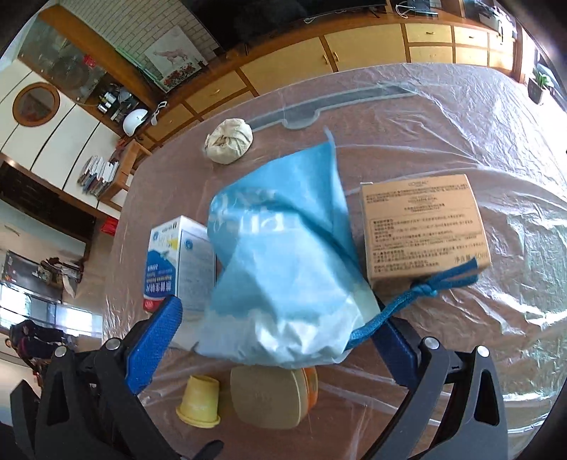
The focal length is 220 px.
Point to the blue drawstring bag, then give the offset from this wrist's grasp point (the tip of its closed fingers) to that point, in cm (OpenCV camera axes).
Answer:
[284,269], offset (0.3, -2.5, -4.7)

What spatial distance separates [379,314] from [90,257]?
3.525 meters

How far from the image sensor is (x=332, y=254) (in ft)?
0.291

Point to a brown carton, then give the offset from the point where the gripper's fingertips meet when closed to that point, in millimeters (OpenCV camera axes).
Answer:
[424,230], offset (59, -40, -58)

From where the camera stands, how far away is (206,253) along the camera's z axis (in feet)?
0.573

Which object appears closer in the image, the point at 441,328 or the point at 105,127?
the point at 441,328

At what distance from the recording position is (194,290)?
153 millimetres

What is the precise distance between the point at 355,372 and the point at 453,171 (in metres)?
0.161

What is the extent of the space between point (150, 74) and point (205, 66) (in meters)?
0.559

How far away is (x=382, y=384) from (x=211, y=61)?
2040mm

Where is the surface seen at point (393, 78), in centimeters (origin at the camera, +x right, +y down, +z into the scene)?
(13.7, -18.2, 16.8)

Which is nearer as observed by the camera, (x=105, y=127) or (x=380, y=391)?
(x=380, y=391)

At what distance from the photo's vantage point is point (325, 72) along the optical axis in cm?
111.6

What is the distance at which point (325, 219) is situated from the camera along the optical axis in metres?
0.090

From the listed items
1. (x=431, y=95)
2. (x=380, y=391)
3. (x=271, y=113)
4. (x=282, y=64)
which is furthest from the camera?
(x=282, y=64)

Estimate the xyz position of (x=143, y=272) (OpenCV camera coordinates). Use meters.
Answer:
(-0.163, 0.044, 0.235)

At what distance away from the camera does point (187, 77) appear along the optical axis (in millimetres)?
1259

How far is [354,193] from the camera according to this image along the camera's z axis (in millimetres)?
150

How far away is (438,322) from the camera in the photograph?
9.7 cm
